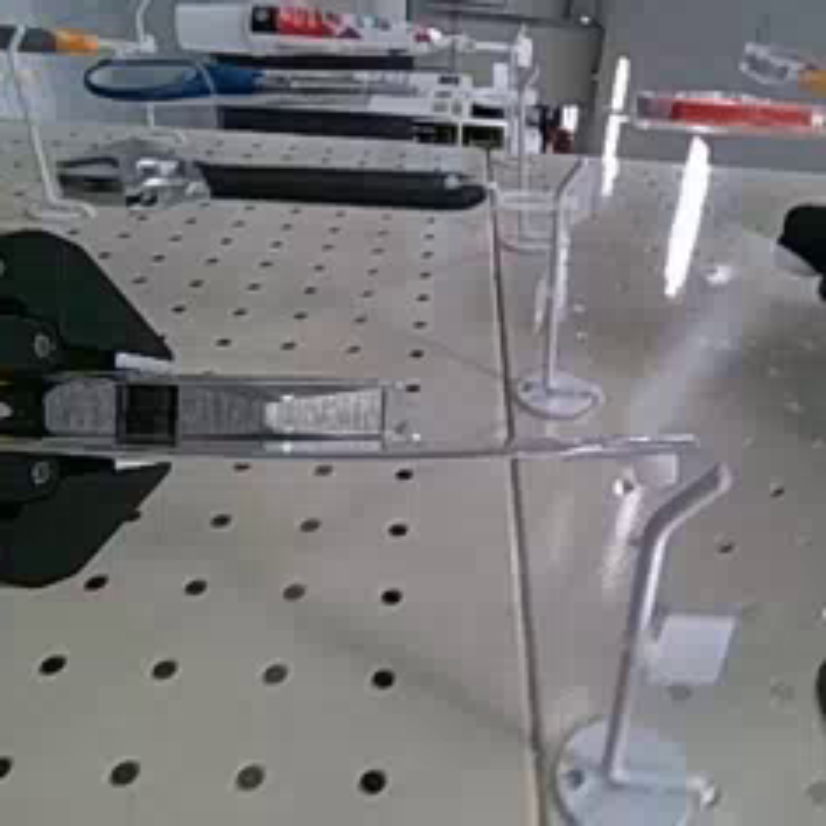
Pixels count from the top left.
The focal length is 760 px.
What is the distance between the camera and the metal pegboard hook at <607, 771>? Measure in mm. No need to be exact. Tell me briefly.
It's about 178 mm away.
